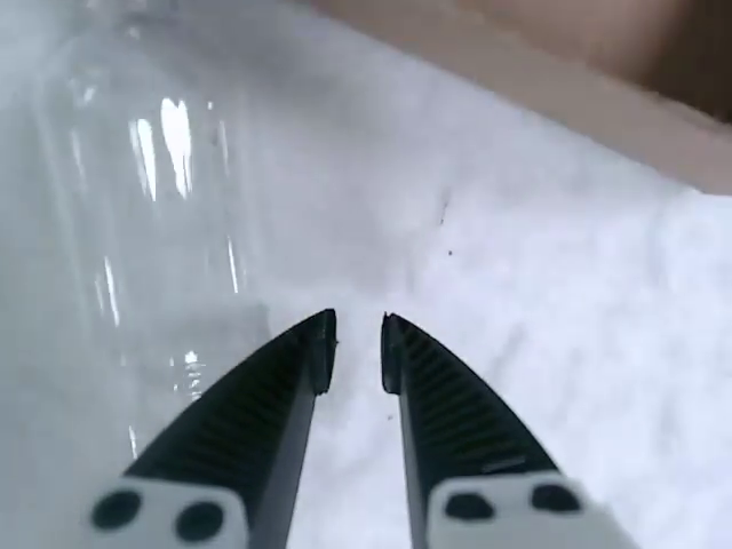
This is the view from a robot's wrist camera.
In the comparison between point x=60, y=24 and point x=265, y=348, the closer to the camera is point x=265, y=348.
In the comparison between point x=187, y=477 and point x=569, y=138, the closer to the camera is point x=187, y=477.
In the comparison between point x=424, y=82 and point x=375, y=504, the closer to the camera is point x=424, y=82.
